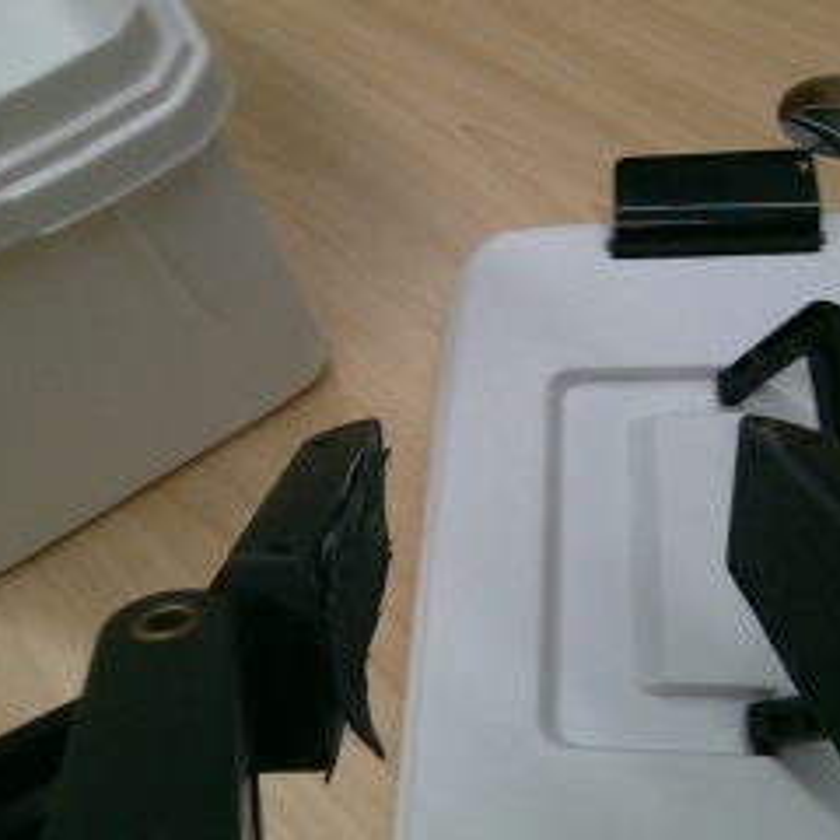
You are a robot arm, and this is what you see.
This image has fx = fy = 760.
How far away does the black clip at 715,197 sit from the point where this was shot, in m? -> about 0.245 metres
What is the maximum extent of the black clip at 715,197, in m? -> about 0.063 metres
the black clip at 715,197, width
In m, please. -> about 0.033 metres
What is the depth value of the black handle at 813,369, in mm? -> about 190 millimetres
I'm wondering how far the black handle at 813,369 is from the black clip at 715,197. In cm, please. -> about 8.1 centimetres
